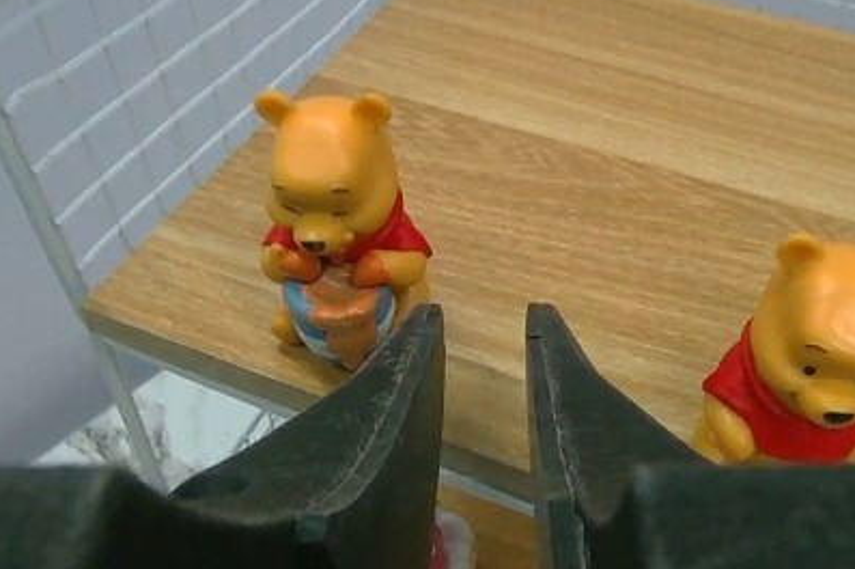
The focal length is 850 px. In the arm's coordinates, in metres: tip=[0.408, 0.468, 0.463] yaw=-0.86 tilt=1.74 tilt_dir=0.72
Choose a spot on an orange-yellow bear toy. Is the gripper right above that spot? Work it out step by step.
Orange-yellow bear toy: pixel (343, 248)
Going straight down, the gripper lands at: (481, 397)
Error right in the picture ≈ -0.024 m
Error up in the picture ≈ 0.005 m
Picture right, in the arm's axes = (cos(yaw), sin(yaw)) = (cos(-0.86), sin(-0.86)) = (0.652, -0.758)
Picture up, in the arm's axes = (-sin(yaw), cos(yaw)) = (0.758, 0.652)
Move = error right × picture right + error up × picture up = -0.024 × (0.652, -0.758) + 0.005 × (0.758, 0.652) = (-0.012, 0.021) m
New position = tip + move = (0.408, 0.468) + (-0.012, 0.021) = (0.396, 0.489) m
Length of the move = √((-0.012)² + 0.021²) = 0.024 m
Lined up (within 0.02 m)? 0.024 ≥ 0.02, so no
